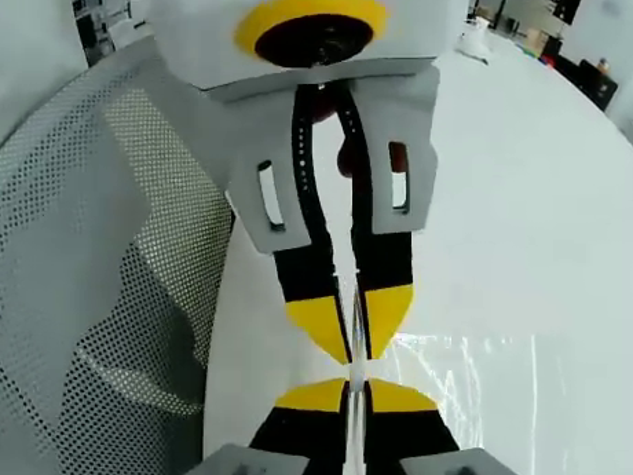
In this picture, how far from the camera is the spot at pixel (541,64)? 86.3 cm.
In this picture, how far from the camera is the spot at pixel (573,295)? 20.4 cm.
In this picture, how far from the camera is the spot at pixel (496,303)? 20.1 cm.
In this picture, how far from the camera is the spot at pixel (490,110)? 40.4 cm.
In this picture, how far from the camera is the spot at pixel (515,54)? 81.7 cm.
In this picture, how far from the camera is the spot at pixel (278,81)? 8.2 cm.
